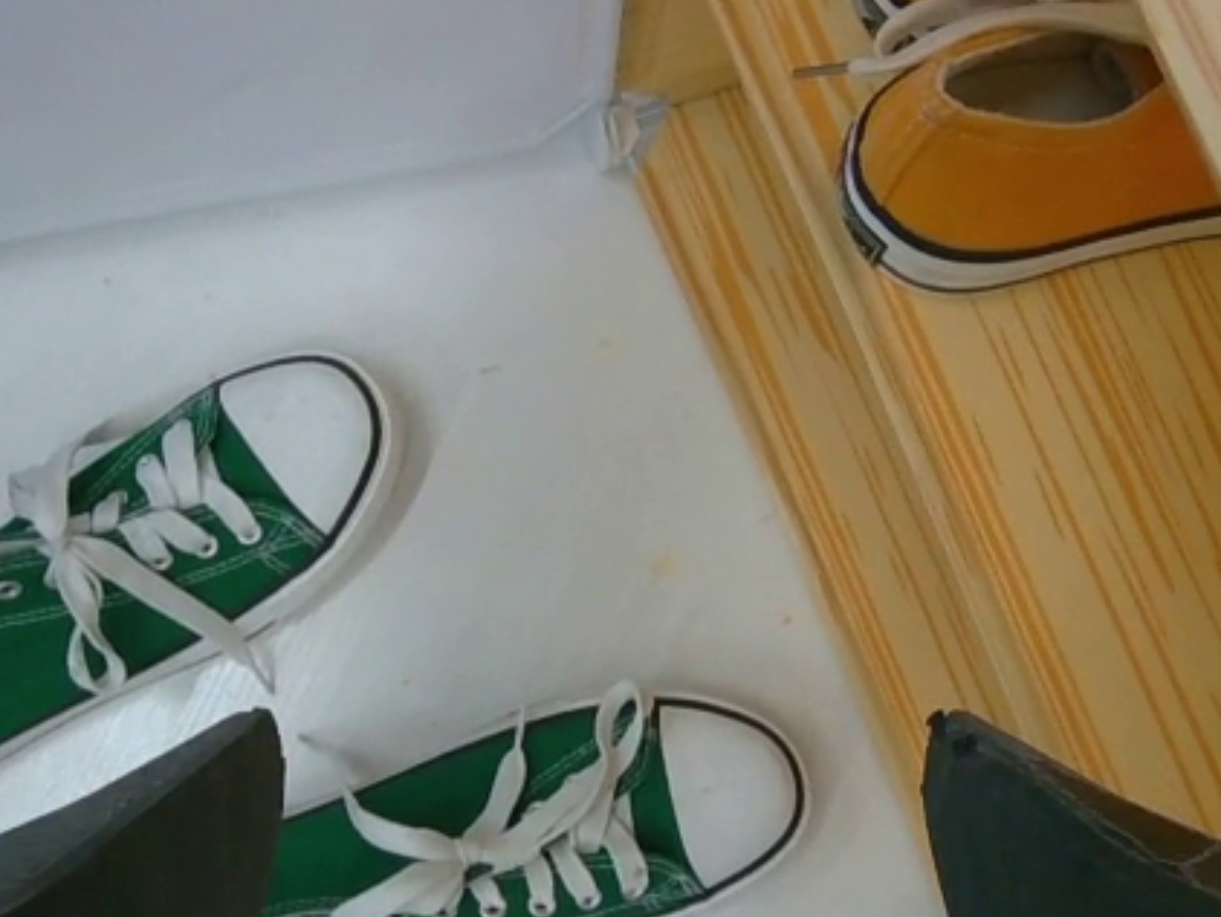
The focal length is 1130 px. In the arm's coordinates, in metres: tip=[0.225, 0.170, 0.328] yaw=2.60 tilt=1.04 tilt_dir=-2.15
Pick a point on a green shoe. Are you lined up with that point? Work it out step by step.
Green shoe: pixel (629, 811)
Spot straight below the gripper: (563, 753)
Gap right in the picture ~ 0.025 m
Gap up in the picture ~ -0.021 m
Picture right, in the arm's axes = (cos(yaw), sin(yaw)) = (cos(2.60), sin(2.60)) = (-0.857, 0.516)
Picture up, in the arm's axes = (-sin(yaw), cos(yaw)) = (-0.516, -0.857)
Move = gap right * picture right + gap up * picture up = 0.025 * (-0.857, 0.516) + (-0.021) * (-0.516, -0.857) = (-0.011, 0.031) m
New position = tip + move = (0.225, 0.170) + (-0.011, 0.031) = (0.214, 0.201) m
Length of the move = sqrt((-0.011)**2 + 0.031**2) = 0.033 m
Lined up (within 0.02 m)? 0.033 >= 0.02, so no
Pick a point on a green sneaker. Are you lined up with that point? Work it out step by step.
Green sneaker: pixel (192, 522)
Spot straight below the gripper: (563, 753)
Gap right in the picture ~ -0.139 m
Gap up in the picture ~ 0.086 m
Picture right, in the arm's axes = (cos(yaw), sin(yaw)) = (cos(2.60), sin(2.60)) = (-0.857, 0.516)
Picture up, in the arm's axes = (-sin(yaw), cos(yaw)) = (-0.516, -0.857)
Move = gap right * picture right + gap up * picture up = -0.139 * (-0.857, 0.516) + 0.086 * (-0.516, -0.857) = (0.075, -0.145) m
New position = tip + move = (0.225, 0.170) + (0.075, -0.145) = (0.300, 0.025) m
Length of the move = sqrt(0.075**2 + (-0.145)**2) = 0.163 m
Lined up (within 0.02 m)? 0.163 >= 0.02, so no
